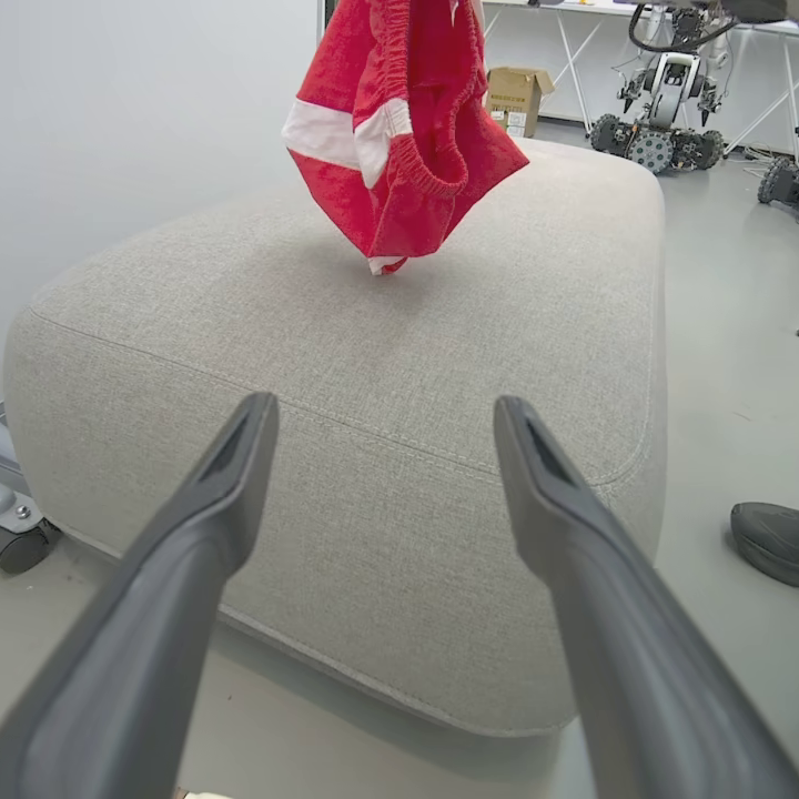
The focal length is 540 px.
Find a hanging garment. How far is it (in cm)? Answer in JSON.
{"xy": [403, 122], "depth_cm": 31.9}
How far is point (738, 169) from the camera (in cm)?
272.8
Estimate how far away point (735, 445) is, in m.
0.896
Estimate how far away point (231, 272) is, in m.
0.456
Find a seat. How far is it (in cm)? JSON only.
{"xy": [380, 367], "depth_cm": 37.0}
